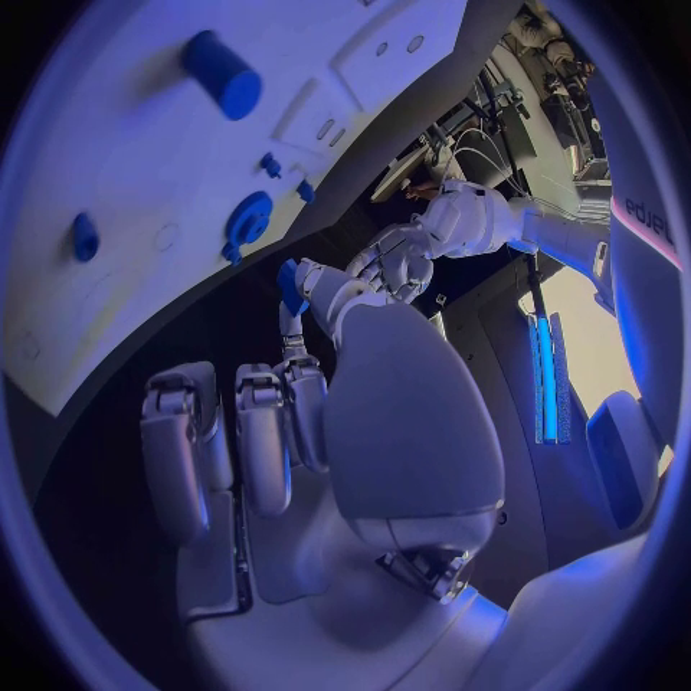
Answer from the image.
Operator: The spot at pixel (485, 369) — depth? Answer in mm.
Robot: 1712 mm
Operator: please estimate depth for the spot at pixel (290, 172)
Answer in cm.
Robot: 18.8 cm
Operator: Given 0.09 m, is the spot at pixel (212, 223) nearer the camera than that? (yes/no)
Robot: no
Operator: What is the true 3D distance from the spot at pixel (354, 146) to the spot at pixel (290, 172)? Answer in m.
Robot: 0.149 m
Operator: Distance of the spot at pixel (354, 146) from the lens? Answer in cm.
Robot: 25.8 cm
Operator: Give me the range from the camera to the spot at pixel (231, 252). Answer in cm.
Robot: 20.0 cm
